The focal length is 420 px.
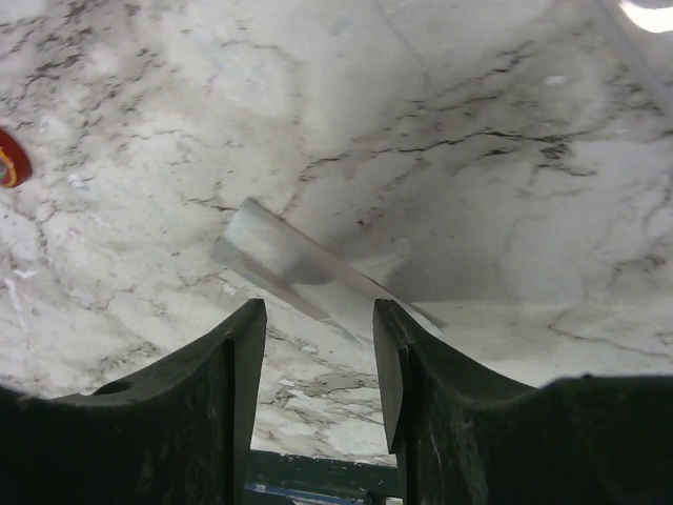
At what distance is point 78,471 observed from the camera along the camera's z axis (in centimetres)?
4.4

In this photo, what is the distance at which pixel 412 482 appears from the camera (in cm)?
8.0

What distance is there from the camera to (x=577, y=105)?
96 millimetres

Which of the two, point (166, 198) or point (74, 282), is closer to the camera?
point (166, 198)

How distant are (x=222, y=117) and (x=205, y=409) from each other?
8.6cm

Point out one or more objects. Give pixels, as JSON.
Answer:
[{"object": "flat clear plastic strip", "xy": [276, 260]}]

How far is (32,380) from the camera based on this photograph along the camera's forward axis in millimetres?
332

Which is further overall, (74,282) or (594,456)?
(74,282)

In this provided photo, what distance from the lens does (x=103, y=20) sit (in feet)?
0.379

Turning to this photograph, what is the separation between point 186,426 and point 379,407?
15.6 cm

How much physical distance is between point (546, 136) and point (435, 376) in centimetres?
6.7

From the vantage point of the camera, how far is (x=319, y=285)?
0.162 m

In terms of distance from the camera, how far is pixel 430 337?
0.338 feet

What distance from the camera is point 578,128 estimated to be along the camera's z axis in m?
0.099

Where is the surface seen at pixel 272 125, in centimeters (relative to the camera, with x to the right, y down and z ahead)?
(-1.9, -3.8, 12.2)

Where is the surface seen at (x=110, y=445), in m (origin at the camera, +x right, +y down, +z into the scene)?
(-0.028, 0.023, 0.050)

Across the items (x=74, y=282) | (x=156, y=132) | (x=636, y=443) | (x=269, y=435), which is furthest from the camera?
(x=269, y=435)

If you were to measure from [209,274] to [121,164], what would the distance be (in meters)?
0.055
